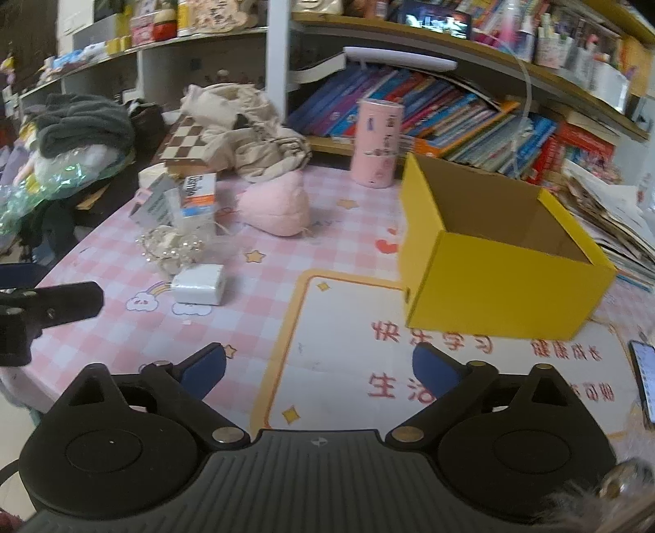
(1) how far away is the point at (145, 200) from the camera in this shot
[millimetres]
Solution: It's 352 mm away.
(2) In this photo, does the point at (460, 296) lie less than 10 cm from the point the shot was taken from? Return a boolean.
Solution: False
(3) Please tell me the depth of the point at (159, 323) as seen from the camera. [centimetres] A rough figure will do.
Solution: Roughly 29 cm from the viewpoint.
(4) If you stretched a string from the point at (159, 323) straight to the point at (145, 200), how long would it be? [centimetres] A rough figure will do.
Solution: Roughly 17 cm in a straight line.
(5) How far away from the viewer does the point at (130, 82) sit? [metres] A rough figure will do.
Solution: Approximately 0.84 m.
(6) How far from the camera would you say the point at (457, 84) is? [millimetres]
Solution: The point at (457, 84) sits about 531 mm away.
